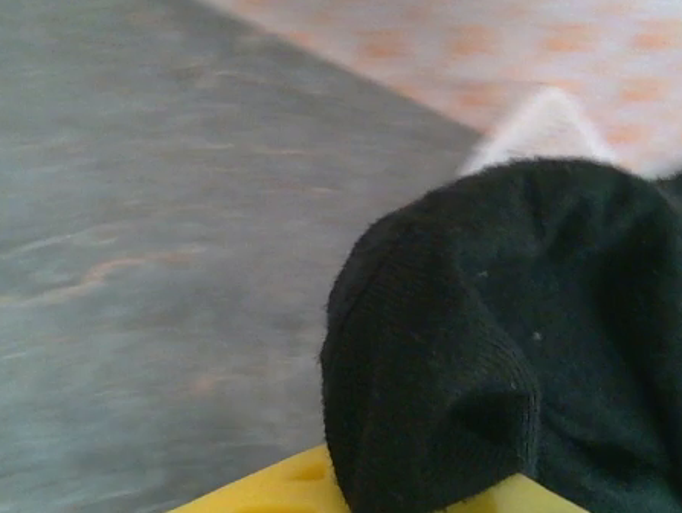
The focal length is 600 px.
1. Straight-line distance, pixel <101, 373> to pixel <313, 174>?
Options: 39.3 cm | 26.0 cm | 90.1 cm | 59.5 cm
26.0 cm
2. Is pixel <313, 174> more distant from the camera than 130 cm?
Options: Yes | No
No
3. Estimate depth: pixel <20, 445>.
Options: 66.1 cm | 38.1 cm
38.1 cm
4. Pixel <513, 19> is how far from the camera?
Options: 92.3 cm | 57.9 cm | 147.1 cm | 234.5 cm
57.9 cm
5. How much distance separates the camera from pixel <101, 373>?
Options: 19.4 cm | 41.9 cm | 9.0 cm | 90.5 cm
41.9 cm
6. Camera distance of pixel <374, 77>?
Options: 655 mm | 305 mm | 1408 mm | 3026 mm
655 mm
